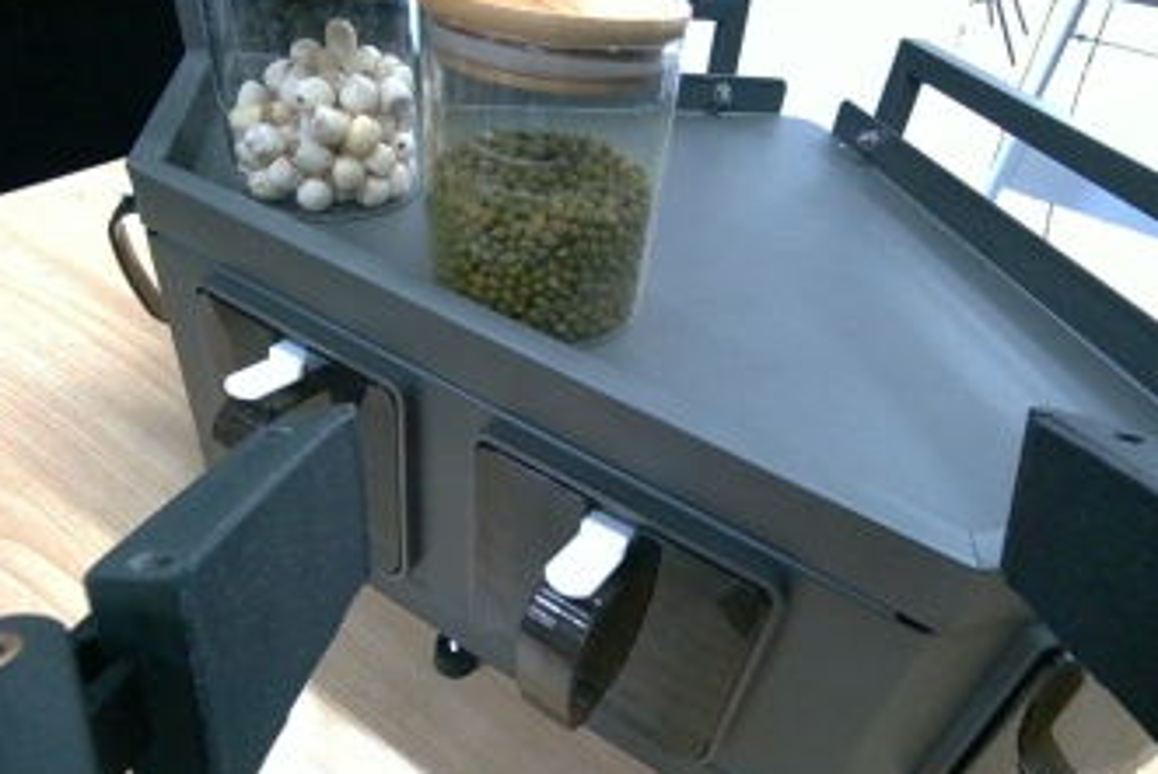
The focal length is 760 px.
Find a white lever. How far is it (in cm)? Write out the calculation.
Pixel: (592, 558)
Opposite edges: (559, 594), (618, 521)
Span in pixels = √((618 − 559)² + (594 − 521)²) = 94 px
Physical span ≈ 2.2 cm
Distance = focal length × physical span ÷ span in pixels = 760 × 2.2 ÷ 94 = 17.8 cm
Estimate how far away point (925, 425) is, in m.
0.207
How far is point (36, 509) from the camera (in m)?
0.304
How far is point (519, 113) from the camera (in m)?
0.171
